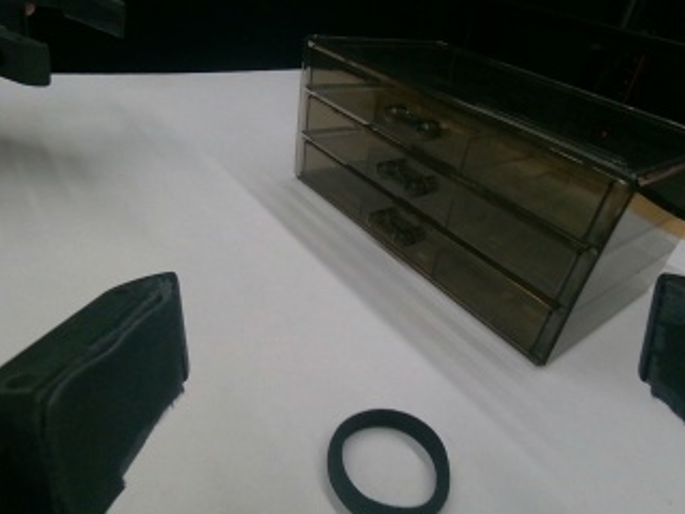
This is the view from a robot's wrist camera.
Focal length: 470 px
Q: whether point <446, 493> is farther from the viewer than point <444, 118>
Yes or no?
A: no
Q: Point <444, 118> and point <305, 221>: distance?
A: 4.7 inches
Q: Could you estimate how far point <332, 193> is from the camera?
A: 13.1 inches
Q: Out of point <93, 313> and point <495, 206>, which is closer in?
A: point <93, 313>
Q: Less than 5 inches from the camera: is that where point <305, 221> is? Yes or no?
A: no
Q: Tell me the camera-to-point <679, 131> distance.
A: 10.0 inches
